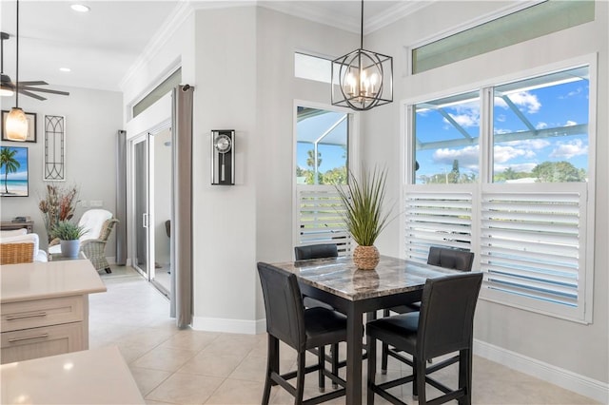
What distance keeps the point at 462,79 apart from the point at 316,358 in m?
2.79

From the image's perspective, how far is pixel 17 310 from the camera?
2105 millimetres

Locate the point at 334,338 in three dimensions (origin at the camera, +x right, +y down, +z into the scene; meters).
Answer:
(0.18, 0.83, 2.46)

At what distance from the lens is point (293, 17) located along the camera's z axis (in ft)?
13.7

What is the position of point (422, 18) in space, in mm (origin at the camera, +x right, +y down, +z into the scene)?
(1168, -1831, 4043)

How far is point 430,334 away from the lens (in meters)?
2.29

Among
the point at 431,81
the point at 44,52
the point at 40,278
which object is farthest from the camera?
the point at 44,52

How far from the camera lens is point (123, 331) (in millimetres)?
4078

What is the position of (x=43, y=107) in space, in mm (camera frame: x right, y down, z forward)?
(-4479, -1623, 6973)

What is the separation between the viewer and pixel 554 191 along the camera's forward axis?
9.87ft

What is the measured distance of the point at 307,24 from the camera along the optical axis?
4.30 m

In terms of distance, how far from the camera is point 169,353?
3533 millimetres

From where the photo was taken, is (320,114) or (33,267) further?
(320,114)

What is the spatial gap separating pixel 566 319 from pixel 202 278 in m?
3.19

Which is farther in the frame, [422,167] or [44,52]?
[44,52]

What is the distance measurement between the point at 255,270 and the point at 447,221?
1892 mm

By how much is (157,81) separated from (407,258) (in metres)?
3.97

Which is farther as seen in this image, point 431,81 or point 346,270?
point 431,81

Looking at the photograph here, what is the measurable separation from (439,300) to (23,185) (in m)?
7.18

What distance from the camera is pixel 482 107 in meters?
3.53

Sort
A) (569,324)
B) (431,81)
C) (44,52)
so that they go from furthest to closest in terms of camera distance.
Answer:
(44,52) > (431,81) > (569,324)

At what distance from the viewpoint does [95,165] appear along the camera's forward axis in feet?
24.3

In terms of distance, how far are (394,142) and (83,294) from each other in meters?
3.23
